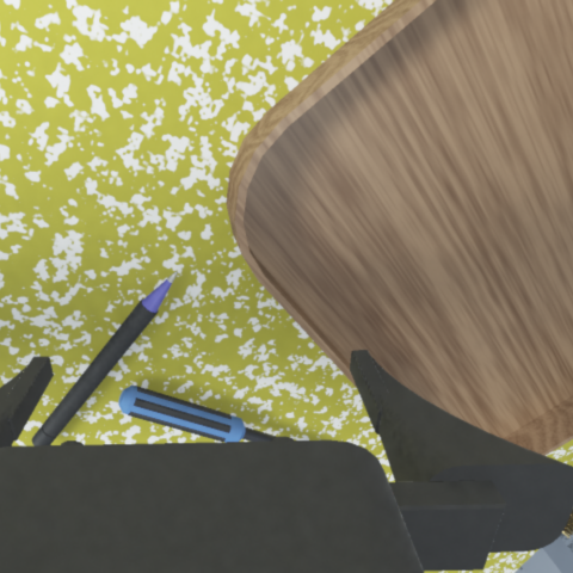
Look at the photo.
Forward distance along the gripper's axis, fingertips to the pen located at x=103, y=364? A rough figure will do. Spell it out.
five centimetres

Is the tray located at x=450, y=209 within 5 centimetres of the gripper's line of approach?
no

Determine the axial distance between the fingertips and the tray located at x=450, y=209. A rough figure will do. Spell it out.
eight centimetres

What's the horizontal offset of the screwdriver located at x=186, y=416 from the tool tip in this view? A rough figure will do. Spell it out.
left: one centimetre

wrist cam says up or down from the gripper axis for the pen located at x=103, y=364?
down

